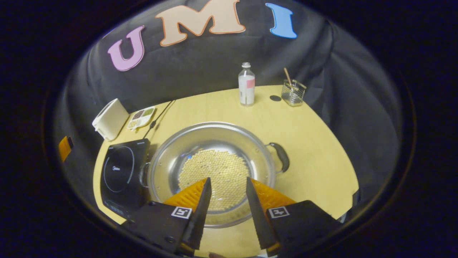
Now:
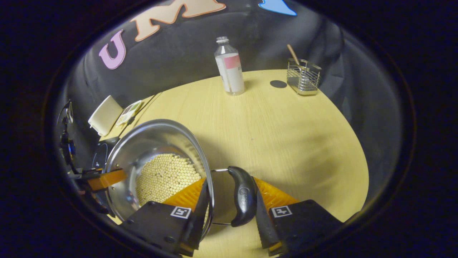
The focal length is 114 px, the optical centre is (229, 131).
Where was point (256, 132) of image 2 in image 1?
[269, 130]
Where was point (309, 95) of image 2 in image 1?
[297, 106]
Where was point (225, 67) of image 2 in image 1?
[246, 86]
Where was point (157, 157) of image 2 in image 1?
[199, 153]
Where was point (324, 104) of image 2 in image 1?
[308, 112]
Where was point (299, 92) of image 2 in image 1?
[290, 104]
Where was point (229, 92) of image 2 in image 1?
[244, 104]
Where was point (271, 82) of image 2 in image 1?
[270, 97]
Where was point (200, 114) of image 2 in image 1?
[226, 119]
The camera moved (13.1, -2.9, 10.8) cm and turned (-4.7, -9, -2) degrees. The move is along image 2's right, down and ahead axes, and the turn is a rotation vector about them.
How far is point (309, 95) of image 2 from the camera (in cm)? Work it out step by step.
In image 1: (297, 106)
Lens distortion: too large to triangulate
Depth ≈ 25.6 cm
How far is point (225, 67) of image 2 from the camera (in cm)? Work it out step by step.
In image 1: (246, 86)
Lens distortion: too large to triangulate
Depth ≈ 23.8 cm
